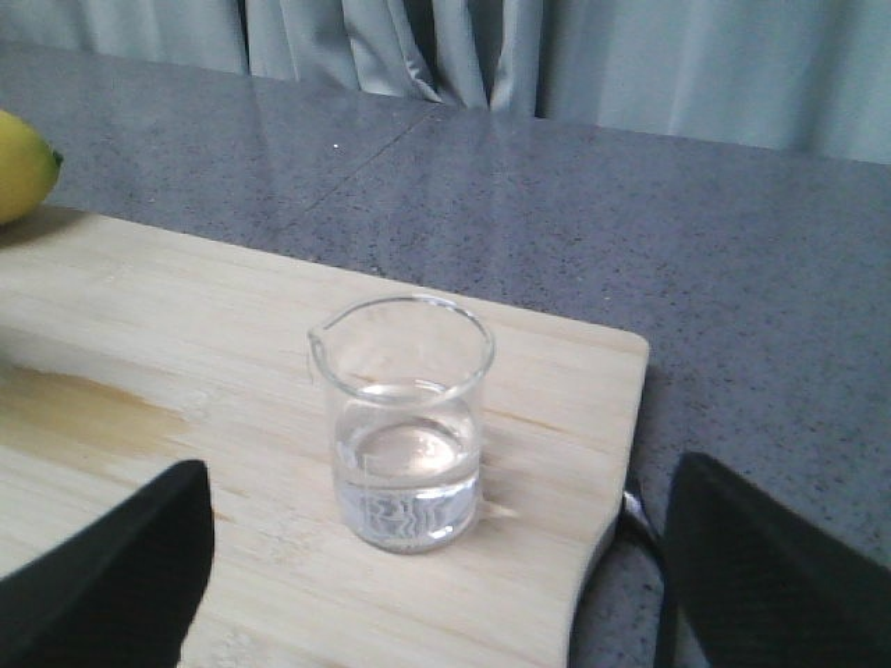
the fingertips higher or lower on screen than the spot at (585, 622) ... higher
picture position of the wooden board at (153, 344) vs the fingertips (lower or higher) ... higher
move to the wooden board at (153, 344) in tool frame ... left: 11.9 cm, then down: 3.7 cm, then forward: 16.1 cm
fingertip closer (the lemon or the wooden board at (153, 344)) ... the wooden board
